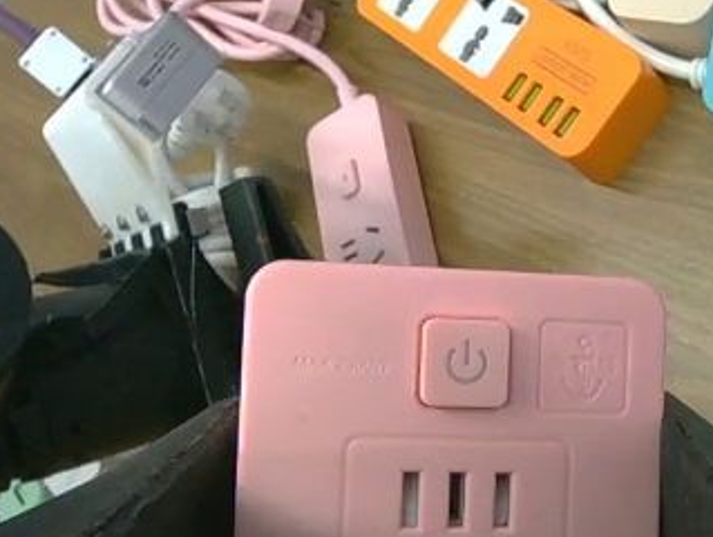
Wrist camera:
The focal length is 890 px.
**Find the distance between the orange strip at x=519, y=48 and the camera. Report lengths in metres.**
about 0.36 metres

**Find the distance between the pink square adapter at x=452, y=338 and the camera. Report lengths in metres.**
about 0.12 metres

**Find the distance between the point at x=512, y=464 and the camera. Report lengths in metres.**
about 0.12 metres

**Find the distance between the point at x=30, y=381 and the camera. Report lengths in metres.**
about 0.27 metres

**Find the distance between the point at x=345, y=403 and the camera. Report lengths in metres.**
about 0.12 metres

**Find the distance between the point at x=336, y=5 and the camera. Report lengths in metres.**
about 0.49 metres

